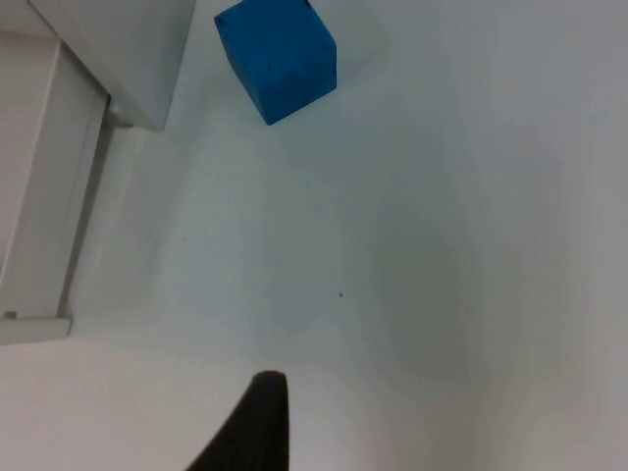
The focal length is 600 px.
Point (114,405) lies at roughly 33.2 cm from the camera.
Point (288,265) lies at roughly 34.4 cm from the camera.
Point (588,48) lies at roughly 36.4 cm from the camera.
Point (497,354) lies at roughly 32.5 cm from the camera.
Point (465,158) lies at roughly 35.2 cm from the camera.
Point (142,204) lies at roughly 35.9 cm from the camera.
